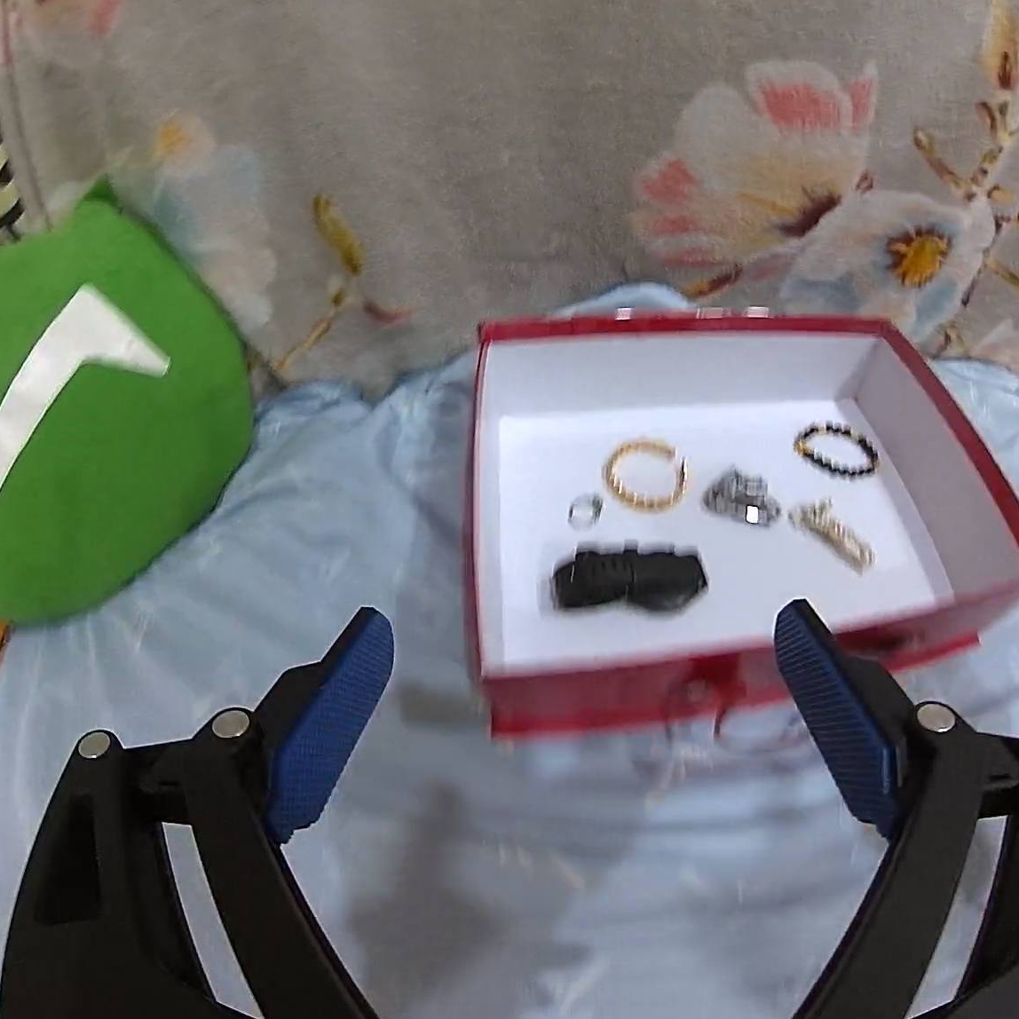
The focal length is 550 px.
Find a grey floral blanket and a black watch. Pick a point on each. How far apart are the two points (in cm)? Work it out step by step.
Grey floral blanket: pixel (580, 103), depth: about 29.7 cm
Black watch: pixel (629, 580), depth: about 30.8 cm
Gap in the image plane: about 29.8 cm
Depth gap = 30.8 - 29.7 = 1.1 cm
Distance = sqrt(gap in the image plane^2 + depth gap^2) = sqrt(29.8^2 + 1.1^2) = 29.8 cm
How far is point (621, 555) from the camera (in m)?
0.313
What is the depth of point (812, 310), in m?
0.456
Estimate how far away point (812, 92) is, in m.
0.284
